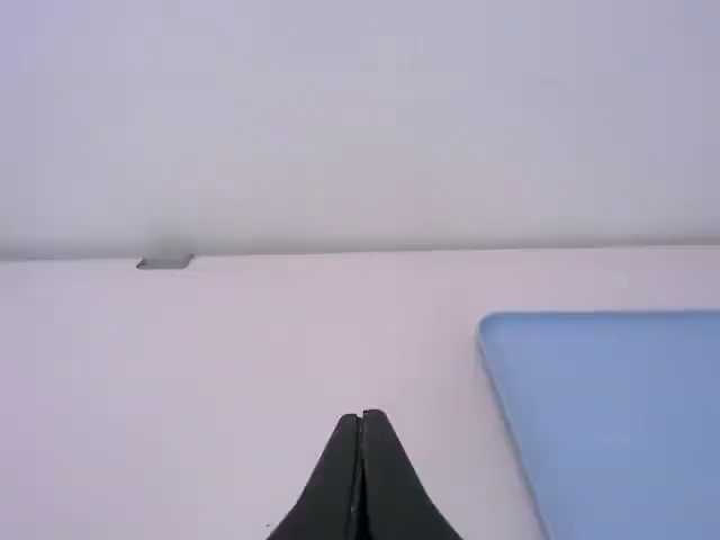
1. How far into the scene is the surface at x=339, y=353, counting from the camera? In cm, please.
about 41.1 centimetres
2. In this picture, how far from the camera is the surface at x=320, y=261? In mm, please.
about 566 millimetres
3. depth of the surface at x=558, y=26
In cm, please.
about 47.2 centimetres
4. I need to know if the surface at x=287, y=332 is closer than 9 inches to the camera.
no
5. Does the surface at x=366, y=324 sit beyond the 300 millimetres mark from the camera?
yes
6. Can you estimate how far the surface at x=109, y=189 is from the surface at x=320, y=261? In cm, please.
about 28.5 centimetres
